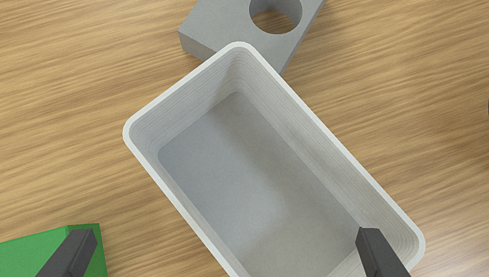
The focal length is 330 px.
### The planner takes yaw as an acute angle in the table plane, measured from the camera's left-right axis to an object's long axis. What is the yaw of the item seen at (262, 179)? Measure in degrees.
50

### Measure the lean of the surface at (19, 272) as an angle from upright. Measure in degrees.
90

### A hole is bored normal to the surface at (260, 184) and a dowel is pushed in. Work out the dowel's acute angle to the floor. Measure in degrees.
90

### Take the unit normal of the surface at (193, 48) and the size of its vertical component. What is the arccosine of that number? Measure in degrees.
90

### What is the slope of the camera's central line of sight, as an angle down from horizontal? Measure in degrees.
77

